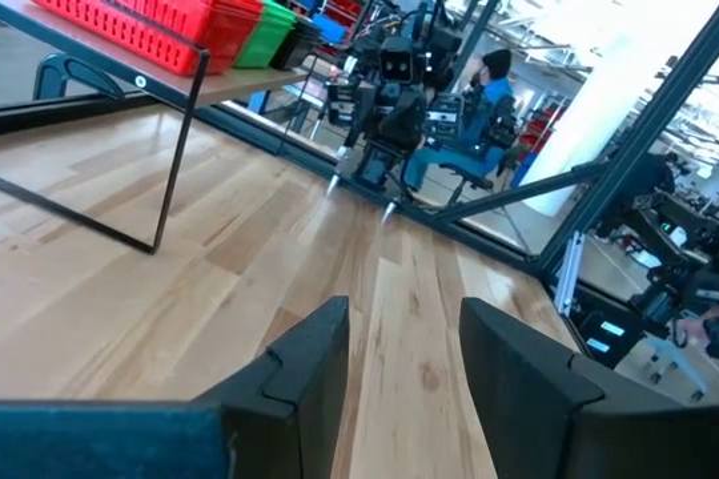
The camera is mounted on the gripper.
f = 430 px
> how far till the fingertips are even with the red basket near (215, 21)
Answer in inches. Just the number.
10.1
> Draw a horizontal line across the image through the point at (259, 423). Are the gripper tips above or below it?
above
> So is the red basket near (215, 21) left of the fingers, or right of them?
left
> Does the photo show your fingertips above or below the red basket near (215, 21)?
below
